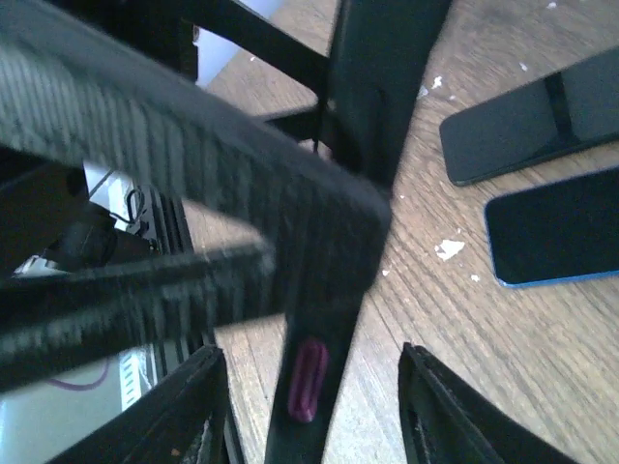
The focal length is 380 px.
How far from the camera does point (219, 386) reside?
3.59 inches

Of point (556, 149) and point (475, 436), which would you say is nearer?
point (475, 436)

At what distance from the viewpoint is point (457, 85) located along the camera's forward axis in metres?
0.346

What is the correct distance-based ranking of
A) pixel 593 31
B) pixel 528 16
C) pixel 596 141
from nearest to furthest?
pixel 596 141
pixel 593 31
pixel 528 16

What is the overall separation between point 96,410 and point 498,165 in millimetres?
558

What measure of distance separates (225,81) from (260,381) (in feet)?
1.527

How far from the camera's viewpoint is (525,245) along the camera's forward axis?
25.9 cm

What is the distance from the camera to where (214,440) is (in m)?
0.092

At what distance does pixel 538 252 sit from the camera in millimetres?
253

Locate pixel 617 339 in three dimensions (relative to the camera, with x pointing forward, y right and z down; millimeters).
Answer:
(220, 182, 63)

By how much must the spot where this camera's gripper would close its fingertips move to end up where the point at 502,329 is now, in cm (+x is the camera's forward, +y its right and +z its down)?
(16.1, 13.2, 3.2)

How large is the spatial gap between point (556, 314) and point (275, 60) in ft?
0.777

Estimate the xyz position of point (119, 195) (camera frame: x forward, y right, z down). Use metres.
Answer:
(0.684, -0.343, -0.066)

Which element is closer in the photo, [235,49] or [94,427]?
[94,427]

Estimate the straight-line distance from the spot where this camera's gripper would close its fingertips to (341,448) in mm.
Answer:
240

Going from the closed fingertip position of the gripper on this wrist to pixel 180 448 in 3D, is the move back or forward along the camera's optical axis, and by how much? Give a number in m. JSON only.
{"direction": "back", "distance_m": 0.019}

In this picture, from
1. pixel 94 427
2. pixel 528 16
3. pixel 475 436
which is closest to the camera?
pixel 475 436

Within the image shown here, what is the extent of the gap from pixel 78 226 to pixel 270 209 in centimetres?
47.1

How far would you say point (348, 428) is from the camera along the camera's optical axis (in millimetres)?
295

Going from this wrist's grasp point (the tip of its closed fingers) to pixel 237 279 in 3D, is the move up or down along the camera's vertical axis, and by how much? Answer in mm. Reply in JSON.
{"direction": "up", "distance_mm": 28}

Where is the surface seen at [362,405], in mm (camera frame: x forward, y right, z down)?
(295, 43, 136)

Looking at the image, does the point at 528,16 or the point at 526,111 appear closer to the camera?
the point at 526,111

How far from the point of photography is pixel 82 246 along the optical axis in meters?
0.438

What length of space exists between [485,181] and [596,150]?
2.89 inches

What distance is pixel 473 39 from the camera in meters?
0.354

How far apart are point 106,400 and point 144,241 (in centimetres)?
21.5

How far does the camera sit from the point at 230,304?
4.9 centimetres
